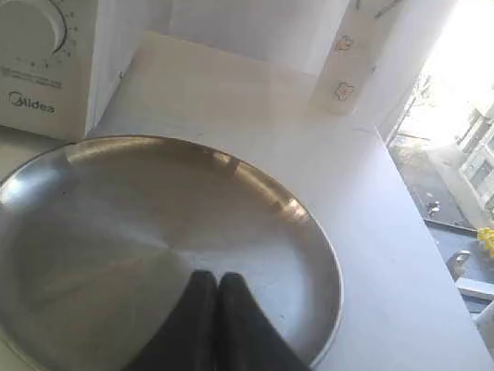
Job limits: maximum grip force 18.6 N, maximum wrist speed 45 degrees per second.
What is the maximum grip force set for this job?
18.6 N
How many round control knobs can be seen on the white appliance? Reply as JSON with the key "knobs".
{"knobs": 1}
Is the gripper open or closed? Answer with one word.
Closed
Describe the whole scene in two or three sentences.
A large, round, shiny metal tray or pan sits on a pale surface, with the dark gripper in front of it at the bottom of the view. Behind it on the left is part of a white Midea appliance with a dial. A bright, cluttered area with some yellow is visible on the right.
How far past the fingertips, in the pointing direction, is the tray @ column 107, row 251? (Unit: mm) Just the number.
200
